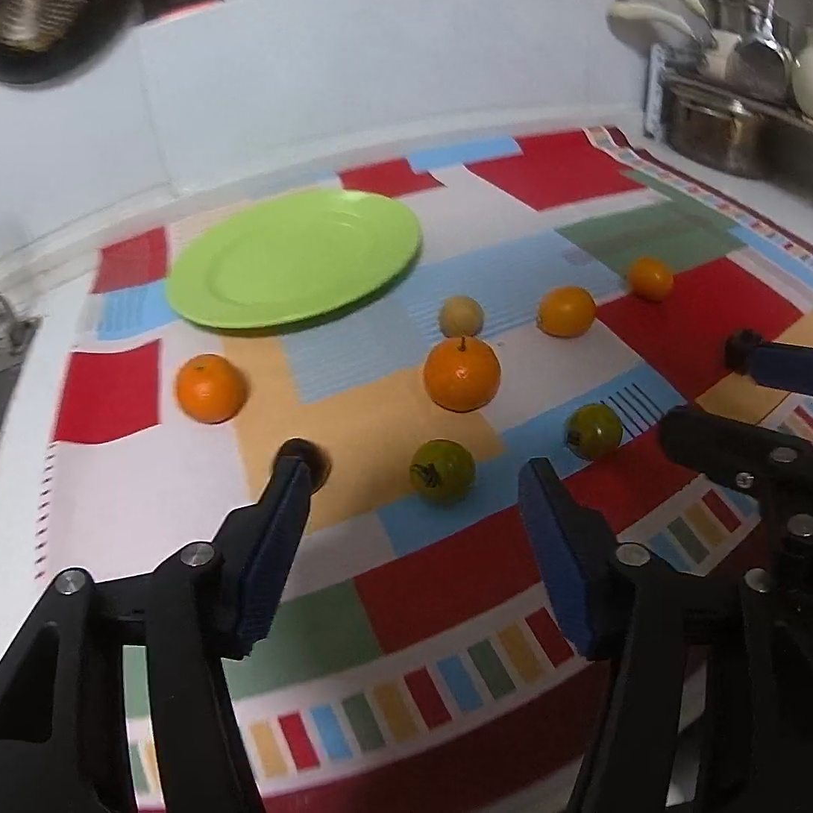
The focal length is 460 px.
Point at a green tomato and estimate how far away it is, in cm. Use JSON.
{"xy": [441, 468], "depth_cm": 19.0}
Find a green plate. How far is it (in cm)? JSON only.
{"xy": [300, 255], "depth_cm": 37.6}
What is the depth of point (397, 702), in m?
0.134
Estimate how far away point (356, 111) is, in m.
0.478
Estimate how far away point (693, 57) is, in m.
0.532
